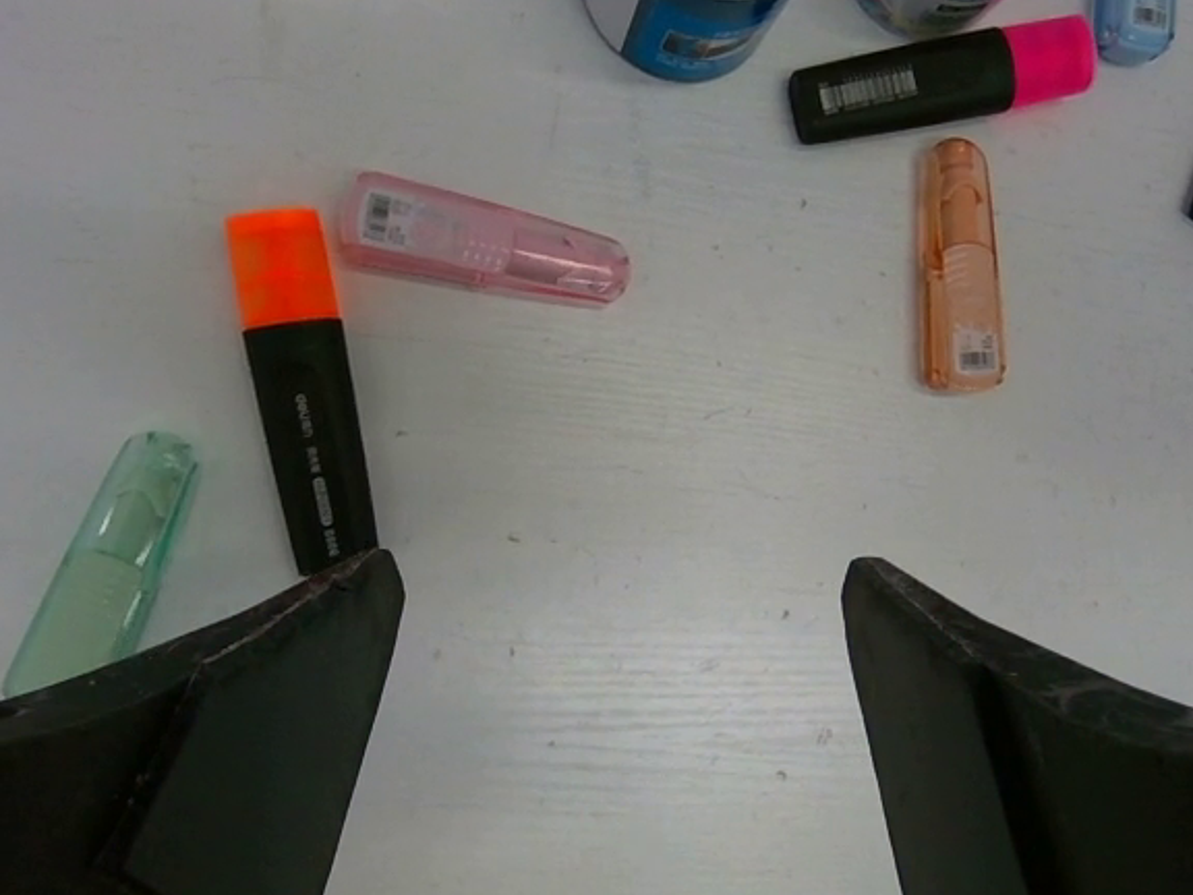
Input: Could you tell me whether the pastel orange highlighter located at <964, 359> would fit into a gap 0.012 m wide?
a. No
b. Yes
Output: a
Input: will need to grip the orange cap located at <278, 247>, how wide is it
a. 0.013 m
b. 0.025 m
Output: b
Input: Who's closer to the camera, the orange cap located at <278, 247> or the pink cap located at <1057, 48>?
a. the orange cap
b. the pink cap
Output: a
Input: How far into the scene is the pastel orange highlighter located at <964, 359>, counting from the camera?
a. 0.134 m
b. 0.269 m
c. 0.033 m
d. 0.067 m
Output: b
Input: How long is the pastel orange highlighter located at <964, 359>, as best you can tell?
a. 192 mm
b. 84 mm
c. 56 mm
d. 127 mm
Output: b
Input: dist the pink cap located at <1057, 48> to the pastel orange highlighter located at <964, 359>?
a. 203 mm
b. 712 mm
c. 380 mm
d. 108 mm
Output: d
